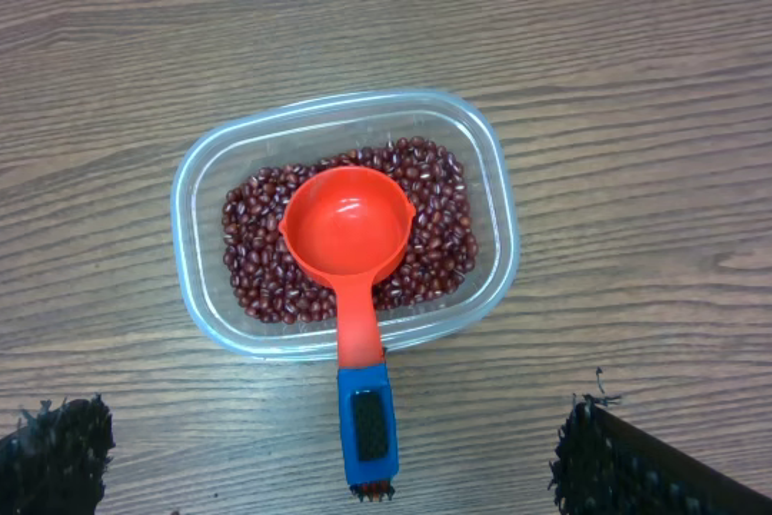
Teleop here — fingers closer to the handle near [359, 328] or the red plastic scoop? The closer one is the handle.
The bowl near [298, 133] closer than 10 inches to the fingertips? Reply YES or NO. YES.
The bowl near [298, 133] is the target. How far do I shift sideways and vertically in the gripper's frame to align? Aligning the claw with the bowl near [298, 133] in gripper coordinates takes 0.9 inches left and 1.2 inches up.
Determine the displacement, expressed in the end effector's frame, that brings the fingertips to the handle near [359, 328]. Shift 0.3 inches right, 1.7 inches down and 4.0 inches forward.
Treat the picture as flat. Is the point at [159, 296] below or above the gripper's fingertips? The point at [159, 296] appears above the gripper's fingertips in the picture.
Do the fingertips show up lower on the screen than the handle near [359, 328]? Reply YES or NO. YES.
